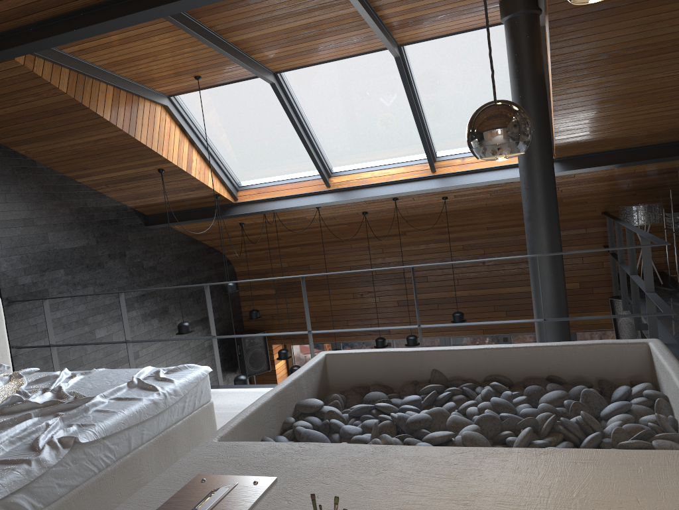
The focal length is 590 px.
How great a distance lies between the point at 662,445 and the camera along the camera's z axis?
6.79ft

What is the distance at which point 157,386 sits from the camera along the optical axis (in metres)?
3.05

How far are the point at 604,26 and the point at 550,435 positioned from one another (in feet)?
10.4

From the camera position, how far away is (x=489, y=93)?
6043 mm

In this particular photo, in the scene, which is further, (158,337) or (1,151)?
(158,337)

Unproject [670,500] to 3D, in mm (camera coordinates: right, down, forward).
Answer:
(842, 627, 1498)

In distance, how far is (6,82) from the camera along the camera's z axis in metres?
4.94

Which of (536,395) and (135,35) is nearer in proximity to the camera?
(536,395)

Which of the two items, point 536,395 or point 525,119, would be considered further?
point 536,395

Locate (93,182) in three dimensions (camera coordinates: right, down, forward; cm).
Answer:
(-294, -85, 703)

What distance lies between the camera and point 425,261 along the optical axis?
9152 mm

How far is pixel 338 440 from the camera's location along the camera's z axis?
2.72 metres

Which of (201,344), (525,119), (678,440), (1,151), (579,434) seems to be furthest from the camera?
(201,344)

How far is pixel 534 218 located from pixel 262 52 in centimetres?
287

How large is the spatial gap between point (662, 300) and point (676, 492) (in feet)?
10.8

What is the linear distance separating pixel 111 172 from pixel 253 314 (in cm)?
286

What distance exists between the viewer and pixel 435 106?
6.26 metres

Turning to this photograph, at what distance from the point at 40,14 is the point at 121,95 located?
1664 millimetres

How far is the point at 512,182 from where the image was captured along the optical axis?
6994 millimetres

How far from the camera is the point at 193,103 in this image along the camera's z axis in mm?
6632

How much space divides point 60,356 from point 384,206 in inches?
168

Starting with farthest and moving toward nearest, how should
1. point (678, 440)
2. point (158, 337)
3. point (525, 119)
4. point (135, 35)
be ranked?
point (158, 337), point (135, 35), point (678, 440), point (525, 119)

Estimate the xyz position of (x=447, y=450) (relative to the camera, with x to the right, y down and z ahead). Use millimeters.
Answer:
(362, 656, 1962)
